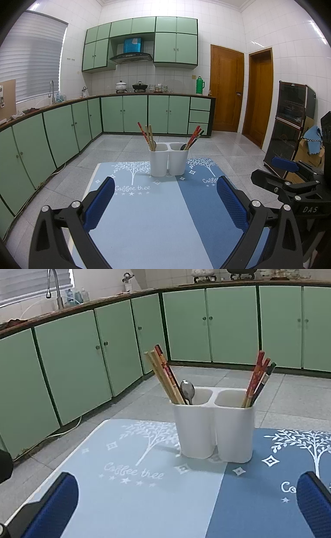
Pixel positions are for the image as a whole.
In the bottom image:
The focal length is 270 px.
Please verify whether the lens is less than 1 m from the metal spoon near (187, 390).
Yes.
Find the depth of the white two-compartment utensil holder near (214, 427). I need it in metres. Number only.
0.47
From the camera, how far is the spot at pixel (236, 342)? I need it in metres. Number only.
2.23
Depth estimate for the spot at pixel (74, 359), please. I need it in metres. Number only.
1.71
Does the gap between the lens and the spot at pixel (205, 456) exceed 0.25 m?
Yes.
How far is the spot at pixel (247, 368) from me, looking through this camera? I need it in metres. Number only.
2.28
